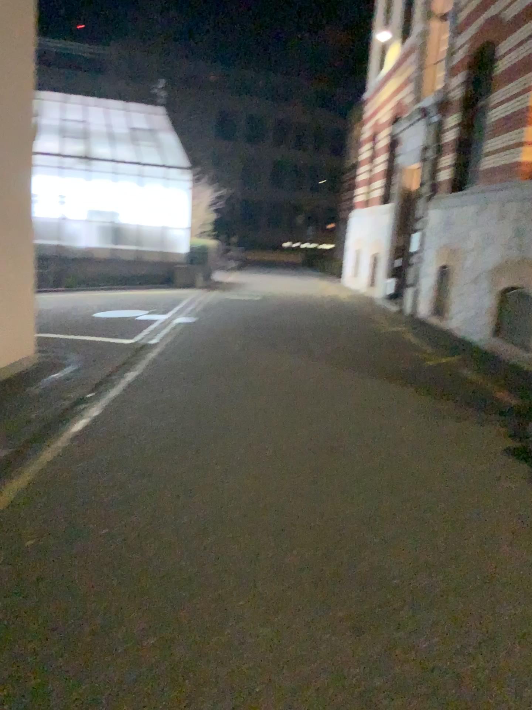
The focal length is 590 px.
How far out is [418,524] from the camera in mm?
3223

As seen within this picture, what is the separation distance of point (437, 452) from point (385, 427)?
1.94 feet

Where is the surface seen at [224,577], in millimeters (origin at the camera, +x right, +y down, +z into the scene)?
(-180, 1020, 2615)

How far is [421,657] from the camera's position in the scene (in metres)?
2.17

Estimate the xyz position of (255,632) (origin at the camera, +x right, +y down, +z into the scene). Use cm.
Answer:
(-4, 109, 226)

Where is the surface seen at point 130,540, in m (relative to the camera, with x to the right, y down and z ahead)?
(-0.66, 0.95, 2.88)

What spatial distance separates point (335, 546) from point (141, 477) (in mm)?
1348

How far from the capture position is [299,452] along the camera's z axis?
423 cm

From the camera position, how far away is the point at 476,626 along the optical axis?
237 centimetres

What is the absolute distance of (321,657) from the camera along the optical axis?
84.2 inches

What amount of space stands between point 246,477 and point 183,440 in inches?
31.2

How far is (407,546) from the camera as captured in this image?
2.97m

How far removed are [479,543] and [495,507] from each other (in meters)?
0.52

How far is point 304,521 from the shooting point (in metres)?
3.18

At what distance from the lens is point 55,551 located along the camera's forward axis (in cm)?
277

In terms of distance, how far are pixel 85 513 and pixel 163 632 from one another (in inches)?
43.4

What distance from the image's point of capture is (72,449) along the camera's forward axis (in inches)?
159
